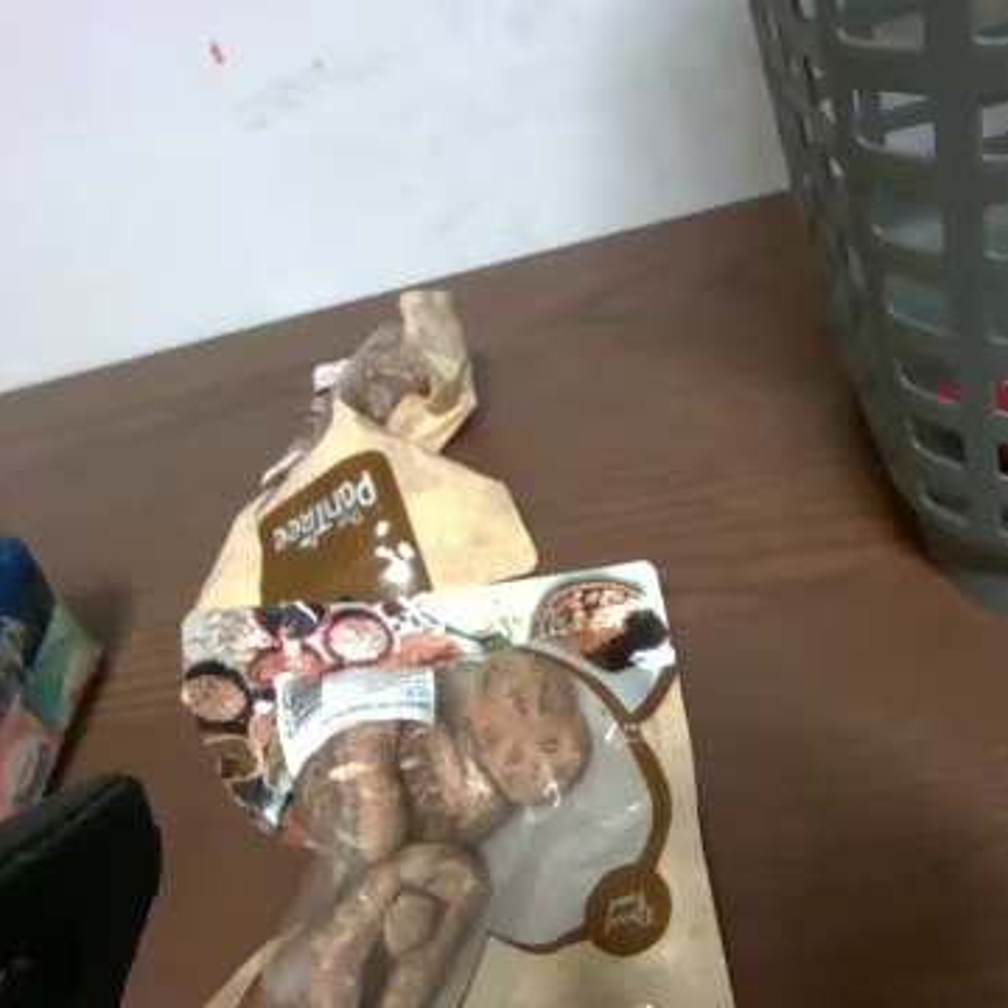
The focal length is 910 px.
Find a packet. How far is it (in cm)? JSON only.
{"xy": [483, 737], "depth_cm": 26.5}
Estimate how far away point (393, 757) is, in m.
0.246
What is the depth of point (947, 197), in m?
0.186
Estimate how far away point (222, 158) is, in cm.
57.7
